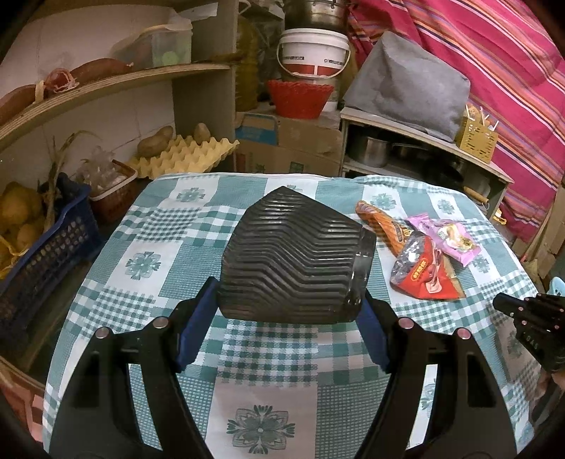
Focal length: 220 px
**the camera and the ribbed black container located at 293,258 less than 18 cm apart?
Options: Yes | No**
Yes

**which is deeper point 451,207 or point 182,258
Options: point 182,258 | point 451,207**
point 451,207

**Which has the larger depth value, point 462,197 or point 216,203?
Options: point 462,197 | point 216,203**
point 462,197

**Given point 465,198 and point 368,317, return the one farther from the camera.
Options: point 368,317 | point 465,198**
point 465,198

